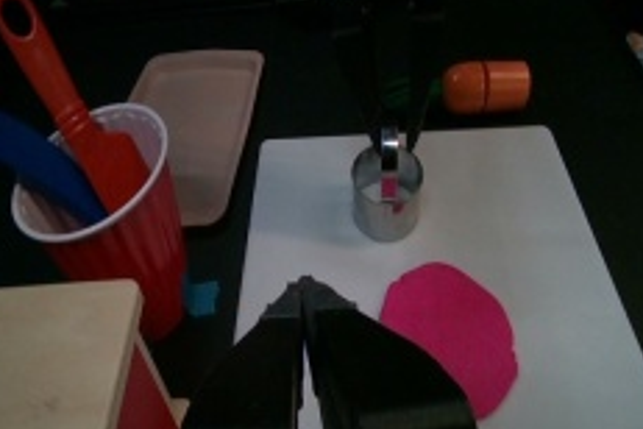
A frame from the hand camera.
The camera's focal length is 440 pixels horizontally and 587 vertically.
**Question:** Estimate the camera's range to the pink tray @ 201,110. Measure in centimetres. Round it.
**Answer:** 45

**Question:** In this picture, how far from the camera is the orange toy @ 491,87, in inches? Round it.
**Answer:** 14

